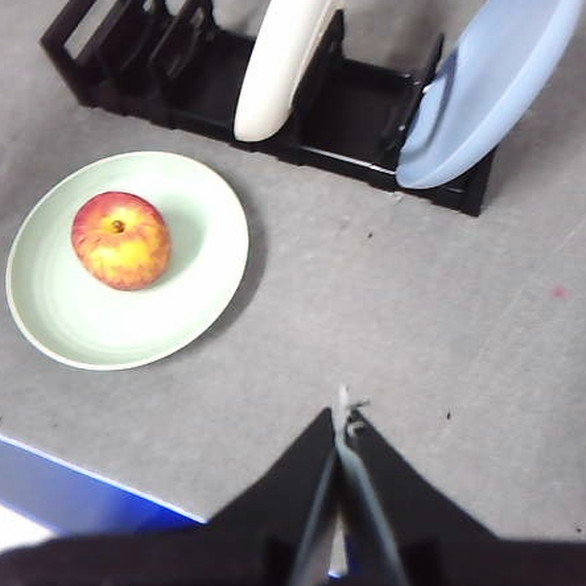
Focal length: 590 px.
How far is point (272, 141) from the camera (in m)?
0.52
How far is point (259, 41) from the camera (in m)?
0.38
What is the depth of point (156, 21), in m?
0.58
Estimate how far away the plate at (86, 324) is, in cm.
46.2
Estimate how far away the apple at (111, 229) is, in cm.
43.1
